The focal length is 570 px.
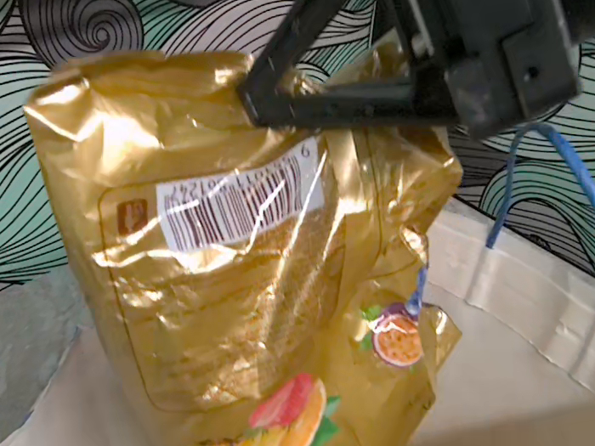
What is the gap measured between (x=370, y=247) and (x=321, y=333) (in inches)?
1.56

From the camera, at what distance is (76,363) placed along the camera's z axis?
0.886 ft

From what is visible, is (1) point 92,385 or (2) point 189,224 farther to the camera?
(1) point 92,385

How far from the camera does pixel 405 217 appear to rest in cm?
23.2

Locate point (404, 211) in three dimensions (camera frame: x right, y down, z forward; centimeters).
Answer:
(4.3, -0.3, 23.1)

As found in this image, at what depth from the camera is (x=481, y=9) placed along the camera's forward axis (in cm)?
13.9

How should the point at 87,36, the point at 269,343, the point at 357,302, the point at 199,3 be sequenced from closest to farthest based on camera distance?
the point at 269,343 < the point at 357,302 < the point at 87,36 < the point at 199,3

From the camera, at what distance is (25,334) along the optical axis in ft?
1.998

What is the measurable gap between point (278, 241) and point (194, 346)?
46mm

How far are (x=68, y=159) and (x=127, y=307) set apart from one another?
0.046 meters

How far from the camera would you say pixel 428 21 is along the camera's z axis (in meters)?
0.157

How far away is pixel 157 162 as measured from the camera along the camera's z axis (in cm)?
18.4

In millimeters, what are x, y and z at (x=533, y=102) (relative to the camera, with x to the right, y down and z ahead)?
(56, -26, 139)

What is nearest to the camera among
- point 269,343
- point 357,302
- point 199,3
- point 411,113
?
point 411,113

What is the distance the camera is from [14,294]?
0.656m

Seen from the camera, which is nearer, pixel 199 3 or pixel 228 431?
pixel 228 431

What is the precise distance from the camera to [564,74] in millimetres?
134

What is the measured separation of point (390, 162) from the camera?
0.224 meters

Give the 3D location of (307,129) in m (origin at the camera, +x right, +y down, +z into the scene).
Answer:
(0.004, -0.030, 0.214)

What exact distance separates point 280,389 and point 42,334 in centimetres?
46.5

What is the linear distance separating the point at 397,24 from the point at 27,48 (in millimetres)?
524

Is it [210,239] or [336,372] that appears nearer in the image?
[210,239]

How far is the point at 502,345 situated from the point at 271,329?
189 millimetres
